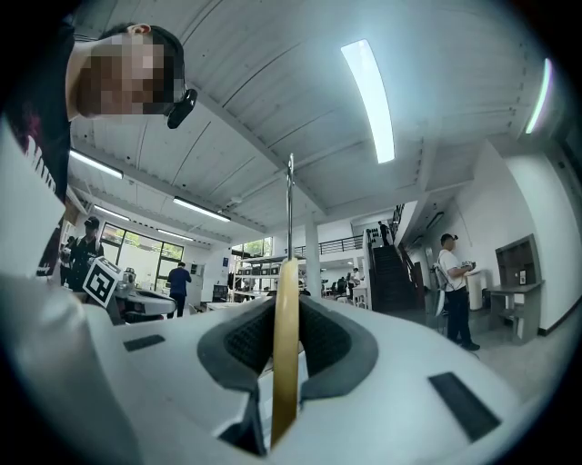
* **depth excess of the point at (225, 216) over the point at (250, 175):** 0.59 meters.
* **viewer distance to the point at (313, 198):** 2.44 meters.
* **range to the point at (307, 152):** 1.64 meters.
* **depth at the point at (181, 143):** 1.34 meters.
